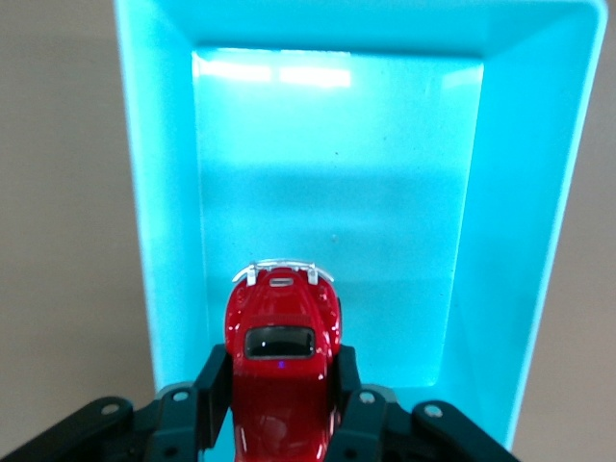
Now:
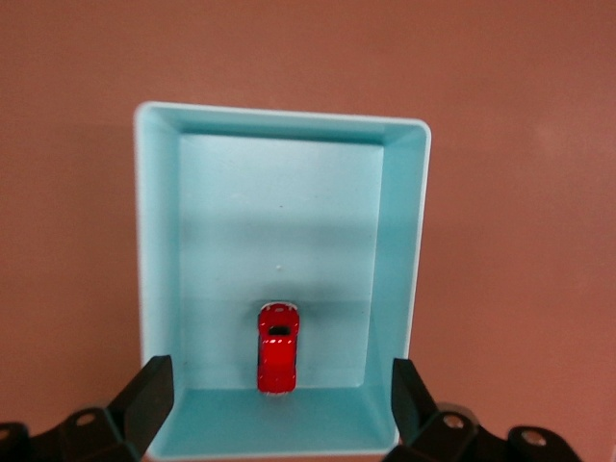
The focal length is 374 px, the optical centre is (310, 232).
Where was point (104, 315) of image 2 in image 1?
[107, 298]
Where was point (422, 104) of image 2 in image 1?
out of view
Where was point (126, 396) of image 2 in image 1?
on the gripper
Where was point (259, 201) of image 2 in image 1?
[305, 145]
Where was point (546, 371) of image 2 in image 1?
out of view
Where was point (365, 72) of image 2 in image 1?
out of view
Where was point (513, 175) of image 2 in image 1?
out of view
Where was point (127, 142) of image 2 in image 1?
[119, 63]
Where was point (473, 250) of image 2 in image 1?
[597, 212]
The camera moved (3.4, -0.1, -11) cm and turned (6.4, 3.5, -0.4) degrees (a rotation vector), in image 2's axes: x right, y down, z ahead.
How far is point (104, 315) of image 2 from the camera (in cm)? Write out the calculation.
In image 1: (107, 298)
Lens distortion: small
With the camera's turn undone = (107, 298) rotated by (-6.4, -3.5, 0.4) degrees = (70, 344)
Parallax in x = 70 - 104 = -34 px
Pixels from centre = 70 - 310 = -240 px
Depth = (focal length * move right - pixels from centre * move ahead) / parallax = (374 * 3.4 - (-240) * (-11)) / (-34) = (1271.6 - 2640) / (-34) = -1368.4 / (-34) = 40.2 cm
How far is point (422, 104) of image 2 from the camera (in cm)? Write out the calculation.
In image 1: out of view, so can't triangulate
Depth by eye: about 40.7 cm
